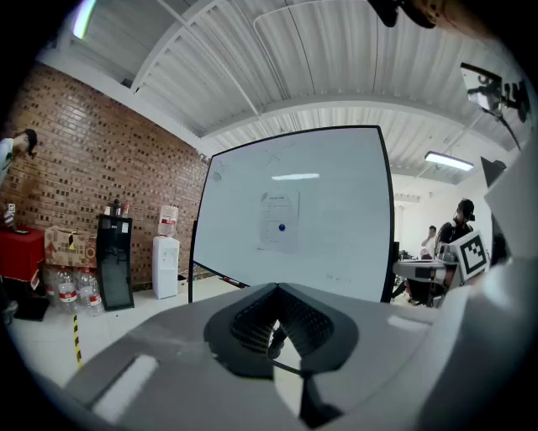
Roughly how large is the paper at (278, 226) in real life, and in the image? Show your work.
Real span: about 27.5 cm
Edges: (277, 250), (280, 192)
Span in the image = sqrt((280 - 277)^2 + (250 - 192)^2) = 58 px
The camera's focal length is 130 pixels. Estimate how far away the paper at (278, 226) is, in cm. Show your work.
Depth = focal length * real span / span in the image = 130 * 27.5 / 58 = 61.6 cm
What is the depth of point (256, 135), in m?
1.911
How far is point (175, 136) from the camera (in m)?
1.461
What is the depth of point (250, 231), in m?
0.648
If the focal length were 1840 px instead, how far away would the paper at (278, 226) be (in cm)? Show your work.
Depth = focal length * real span / span in the image = 1840 * 27.5 / 58 = 872.4 cm
